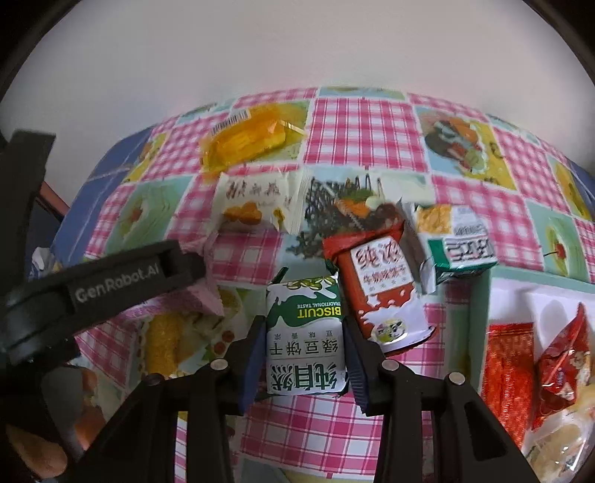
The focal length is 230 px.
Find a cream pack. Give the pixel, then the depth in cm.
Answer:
[257, 202], 17.2 cm

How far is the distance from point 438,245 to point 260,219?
0.411 ft

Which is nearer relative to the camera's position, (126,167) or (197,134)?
(197,134)

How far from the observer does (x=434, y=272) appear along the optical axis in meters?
0.120

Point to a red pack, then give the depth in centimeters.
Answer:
(379, 294), 12.3 centimeters

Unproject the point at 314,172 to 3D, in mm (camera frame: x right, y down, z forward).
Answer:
(13, -83, 203)

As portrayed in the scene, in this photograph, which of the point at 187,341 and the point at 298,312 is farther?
the point at 187,341

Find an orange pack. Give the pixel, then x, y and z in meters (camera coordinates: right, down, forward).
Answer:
[248, 139], at (-0.051, -0.119, 0.196)

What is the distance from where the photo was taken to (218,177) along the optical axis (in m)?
0.227

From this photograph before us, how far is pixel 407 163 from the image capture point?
0.625 ft

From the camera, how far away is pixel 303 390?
102mm

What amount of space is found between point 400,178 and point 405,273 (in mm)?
107

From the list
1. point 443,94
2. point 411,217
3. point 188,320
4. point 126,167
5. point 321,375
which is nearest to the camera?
point 321,375

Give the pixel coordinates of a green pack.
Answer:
[307,334]

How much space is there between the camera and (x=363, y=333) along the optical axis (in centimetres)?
11.5

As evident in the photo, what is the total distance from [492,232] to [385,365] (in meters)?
0.170

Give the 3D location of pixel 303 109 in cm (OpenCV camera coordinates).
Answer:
(0.3, -19.2, 24.2)

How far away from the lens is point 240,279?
16.8cm

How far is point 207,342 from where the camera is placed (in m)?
0.151

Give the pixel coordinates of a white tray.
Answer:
[521,289]

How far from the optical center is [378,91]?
0.780 ft

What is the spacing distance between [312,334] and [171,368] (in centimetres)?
12.3
